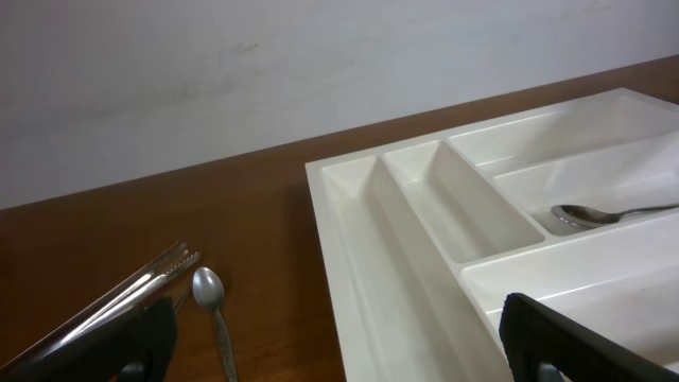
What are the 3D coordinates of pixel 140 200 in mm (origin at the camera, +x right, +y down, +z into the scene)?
(-317, 13, 542)

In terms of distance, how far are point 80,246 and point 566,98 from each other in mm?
775

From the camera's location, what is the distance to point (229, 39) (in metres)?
0.53

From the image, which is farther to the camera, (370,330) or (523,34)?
(523,34)

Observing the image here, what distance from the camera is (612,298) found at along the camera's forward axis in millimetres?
265

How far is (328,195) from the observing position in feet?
1.24

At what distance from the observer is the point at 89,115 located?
54.9 centimetres

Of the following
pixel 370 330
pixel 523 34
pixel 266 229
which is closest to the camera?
pixel 370 330

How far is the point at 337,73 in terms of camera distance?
57.7cm

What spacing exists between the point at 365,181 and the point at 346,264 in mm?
175

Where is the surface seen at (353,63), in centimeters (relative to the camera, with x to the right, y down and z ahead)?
(2.2, -21.4, 57.3)

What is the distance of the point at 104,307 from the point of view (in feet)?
1.09

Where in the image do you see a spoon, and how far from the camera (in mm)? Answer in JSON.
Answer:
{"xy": [209, 289], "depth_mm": 322}

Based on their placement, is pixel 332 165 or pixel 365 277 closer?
pixel 365 277

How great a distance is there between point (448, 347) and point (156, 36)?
56.0cm

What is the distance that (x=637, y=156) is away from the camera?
1.181 ft

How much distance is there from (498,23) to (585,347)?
64.3cm

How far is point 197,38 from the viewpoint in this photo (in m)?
0.52
